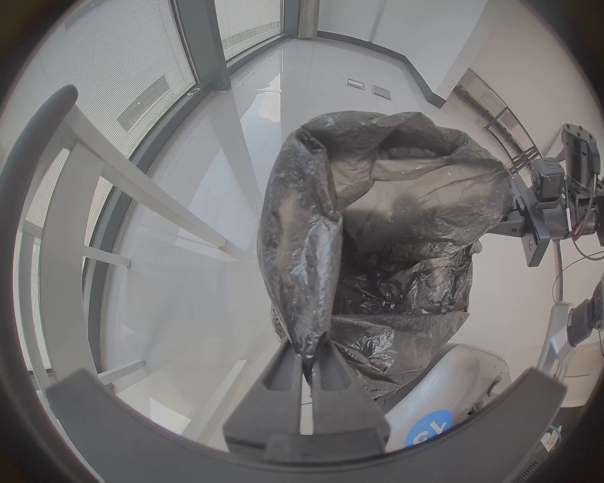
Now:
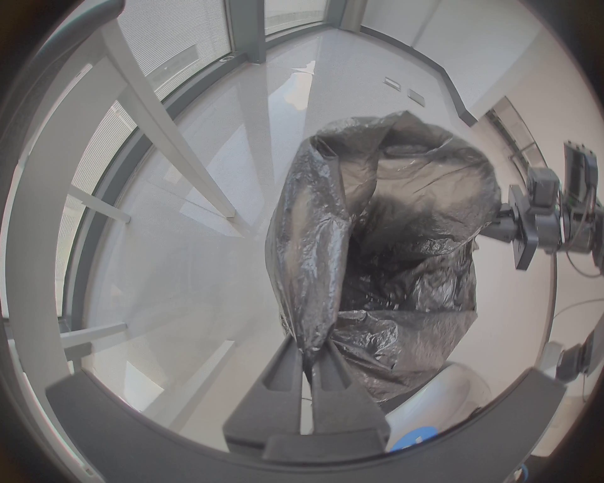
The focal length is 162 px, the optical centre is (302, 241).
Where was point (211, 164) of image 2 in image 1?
[197, 196]
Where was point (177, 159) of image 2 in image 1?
[162, 208]
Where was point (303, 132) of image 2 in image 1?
[278, 149]
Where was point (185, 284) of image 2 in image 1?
[192, 314]
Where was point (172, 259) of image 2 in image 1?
[176, 292]
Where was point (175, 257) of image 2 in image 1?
[178, 290]
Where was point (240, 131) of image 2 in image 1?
[219, 159]
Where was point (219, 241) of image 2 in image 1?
[216, 269]
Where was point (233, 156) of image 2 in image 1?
[216, 186]
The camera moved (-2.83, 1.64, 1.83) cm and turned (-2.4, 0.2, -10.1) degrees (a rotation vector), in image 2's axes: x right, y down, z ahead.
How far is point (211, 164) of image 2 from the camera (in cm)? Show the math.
Same point in image 1: (197, 196)
Lens distortion: too large to triangulate
Estimated depth ~ 41.8 cm
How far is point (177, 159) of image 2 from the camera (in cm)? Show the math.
Same point in image 1: (162, 208)
Lens distortion: too large to triangulate
Estimated depth ~ 16.7 cm
